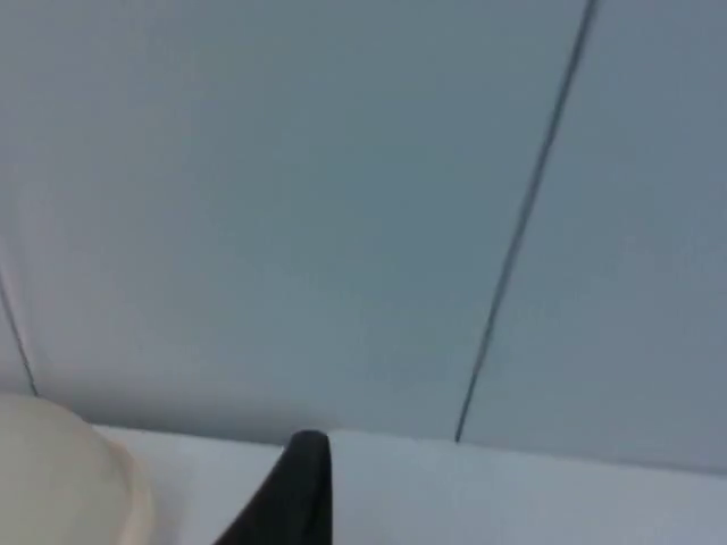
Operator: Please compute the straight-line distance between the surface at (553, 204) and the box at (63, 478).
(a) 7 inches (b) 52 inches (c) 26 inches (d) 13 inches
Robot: d
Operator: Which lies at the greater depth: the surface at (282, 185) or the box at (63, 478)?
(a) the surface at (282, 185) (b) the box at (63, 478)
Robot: a
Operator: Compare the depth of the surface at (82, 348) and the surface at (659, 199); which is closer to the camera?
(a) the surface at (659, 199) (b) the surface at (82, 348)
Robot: a
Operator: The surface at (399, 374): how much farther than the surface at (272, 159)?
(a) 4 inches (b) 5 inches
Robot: b
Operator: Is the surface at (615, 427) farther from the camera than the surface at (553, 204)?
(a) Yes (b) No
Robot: a
